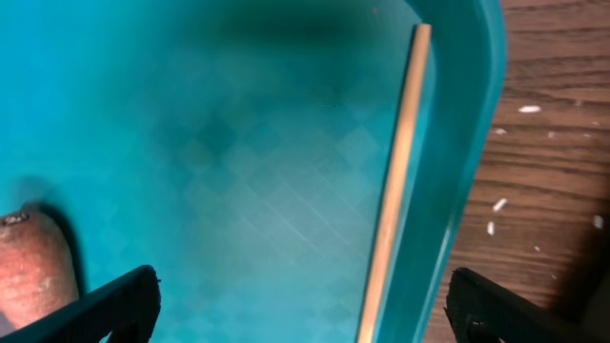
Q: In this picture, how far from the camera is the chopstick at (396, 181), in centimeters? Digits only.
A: 12.0
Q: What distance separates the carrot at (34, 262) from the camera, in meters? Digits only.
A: 0.124
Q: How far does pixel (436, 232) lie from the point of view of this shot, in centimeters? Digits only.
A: 11.9
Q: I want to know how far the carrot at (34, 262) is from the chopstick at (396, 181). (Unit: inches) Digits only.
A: 5.9
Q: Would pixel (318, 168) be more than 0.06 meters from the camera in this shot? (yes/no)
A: Yes
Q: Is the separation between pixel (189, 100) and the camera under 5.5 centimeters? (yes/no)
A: No
